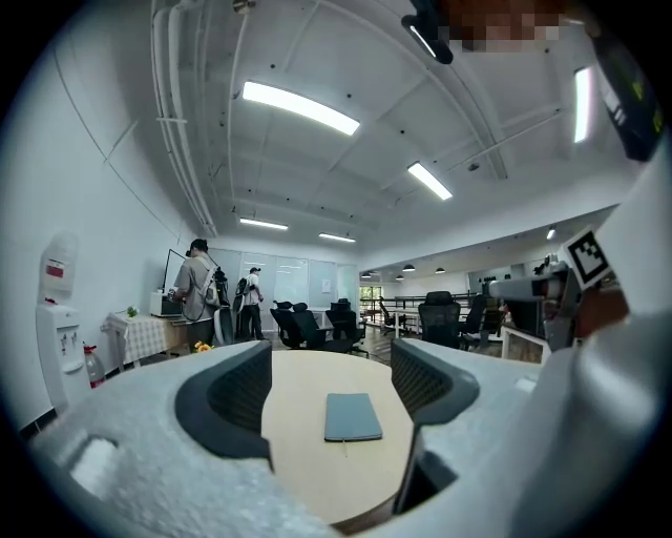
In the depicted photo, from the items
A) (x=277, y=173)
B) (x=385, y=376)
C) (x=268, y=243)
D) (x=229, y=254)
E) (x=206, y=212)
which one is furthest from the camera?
(x=268, y=243)

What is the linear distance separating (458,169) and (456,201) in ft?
3.027

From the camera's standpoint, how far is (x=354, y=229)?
5.677 metres

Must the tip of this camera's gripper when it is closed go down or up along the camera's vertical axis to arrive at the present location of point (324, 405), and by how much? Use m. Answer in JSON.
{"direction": "down", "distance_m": 0.427}

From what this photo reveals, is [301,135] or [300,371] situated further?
[301,135]

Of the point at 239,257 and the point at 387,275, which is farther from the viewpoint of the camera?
the point at 387,275

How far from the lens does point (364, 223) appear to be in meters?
5.310

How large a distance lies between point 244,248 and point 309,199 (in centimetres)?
239.1

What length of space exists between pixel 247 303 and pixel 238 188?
2.849 metres

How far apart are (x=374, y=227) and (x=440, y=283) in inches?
151.38

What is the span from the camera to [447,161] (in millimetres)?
2463

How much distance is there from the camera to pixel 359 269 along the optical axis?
6.098 m

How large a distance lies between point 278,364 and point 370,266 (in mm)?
5151

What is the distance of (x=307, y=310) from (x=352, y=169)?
2932 millimetres

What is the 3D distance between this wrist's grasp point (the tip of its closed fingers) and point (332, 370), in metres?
0.783

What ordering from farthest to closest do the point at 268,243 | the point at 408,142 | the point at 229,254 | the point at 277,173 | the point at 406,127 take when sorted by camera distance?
the point at 268,243 > the point at 229,254 > the point at 277,173 > the point at 408,142 > the point at 406,127

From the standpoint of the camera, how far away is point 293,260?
504.3 centimetres

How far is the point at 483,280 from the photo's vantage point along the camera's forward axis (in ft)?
19.915

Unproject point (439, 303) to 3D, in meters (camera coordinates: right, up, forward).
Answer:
(1.254, -0.466, 1.699)

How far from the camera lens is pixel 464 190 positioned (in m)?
3.092

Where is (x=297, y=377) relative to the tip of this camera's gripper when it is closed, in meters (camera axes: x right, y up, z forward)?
(-0.184, -0.466, 0.516)

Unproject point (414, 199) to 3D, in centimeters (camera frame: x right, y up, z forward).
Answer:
(213.4, 180.1, 389.6)

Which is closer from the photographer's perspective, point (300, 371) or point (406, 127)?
point (300, 371)

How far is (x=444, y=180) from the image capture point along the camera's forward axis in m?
2.988

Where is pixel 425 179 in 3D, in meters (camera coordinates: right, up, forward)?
(1.347, 1.291, 2.027)

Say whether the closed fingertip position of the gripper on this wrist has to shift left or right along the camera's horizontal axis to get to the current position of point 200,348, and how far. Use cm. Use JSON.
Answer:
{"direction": "left", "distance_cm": 59.2}

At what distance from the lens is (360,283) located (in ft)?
20.778
